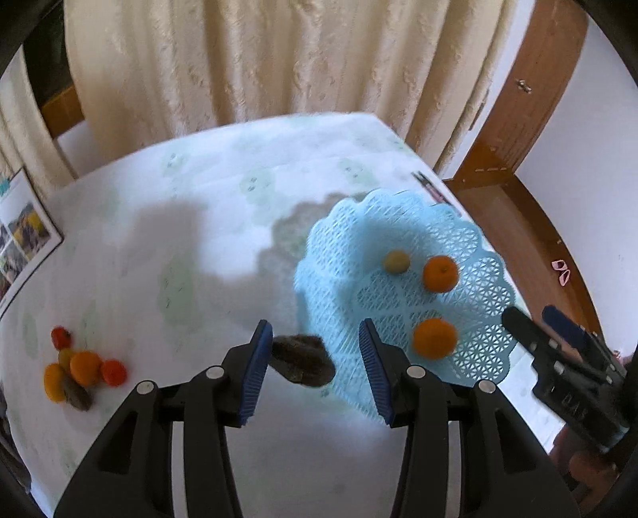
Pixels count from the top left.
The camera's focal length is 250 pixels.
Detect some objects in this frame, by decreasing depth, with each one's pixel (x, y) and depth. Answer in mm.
- small yellow-green fruit: [396, 261]; 232 mm
- light blue plastic basket: [341, 281]; 226 mm
- orange fruit: [441, 273]; 217 mm
- orange fruit: [434, 338]; 186 mm

